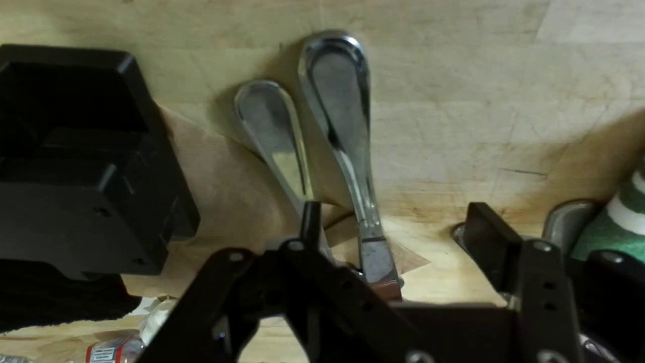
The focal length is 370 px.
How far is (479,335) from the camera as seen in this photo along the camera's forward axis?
86 mm

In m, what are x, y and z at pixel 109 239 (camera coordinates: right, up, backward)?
(-0.079, -0.020, -0.135)

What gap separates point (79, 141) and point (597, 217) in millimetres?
237

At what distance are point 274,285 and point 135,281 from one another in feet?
0.520

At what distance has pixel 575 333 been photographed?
76 millimetres

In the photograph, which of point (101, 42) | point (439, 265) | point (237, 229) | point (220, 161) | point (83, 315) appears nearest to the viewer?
point (101, 42)

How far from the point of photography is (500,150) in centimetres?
16.3

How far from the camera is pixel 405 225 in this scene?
210mm

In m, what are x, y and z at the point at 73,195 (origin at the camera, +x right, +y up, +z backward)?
(-0.079, -0.004, -0.116)

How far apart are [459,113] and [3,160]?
0.524 ft

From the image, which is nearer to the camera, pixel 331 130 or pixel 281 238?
pixel 331 130

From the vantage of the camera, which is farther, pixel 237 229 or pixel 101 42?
pixel 237 229

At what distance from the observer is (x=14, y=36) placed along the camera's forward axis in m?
0.125

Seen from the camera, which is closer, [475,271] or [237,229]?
[237,229]

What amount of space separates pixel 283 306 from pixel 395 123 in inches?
3.30

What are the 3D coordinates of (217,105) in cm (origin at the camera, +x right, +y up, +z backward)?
(-4.2, 3.1, -14.6)

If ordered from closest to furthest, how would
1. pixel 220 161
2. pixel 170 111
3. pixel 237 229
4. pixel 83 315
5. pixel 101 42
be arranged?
pixel 101 42 < pixel 170 111 < pixel 220 161 < pixel 237 229 < pixel 83 315

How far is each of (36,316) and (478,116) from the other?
1.086ft

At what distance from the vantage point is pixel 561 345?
72mm

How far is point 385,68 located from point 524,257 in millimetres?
77

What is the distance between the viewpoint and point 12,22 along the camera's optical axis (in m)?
0.122

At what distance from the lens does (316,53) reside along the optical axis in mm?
124

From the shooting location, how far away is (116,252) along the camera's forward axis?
143 millimetres
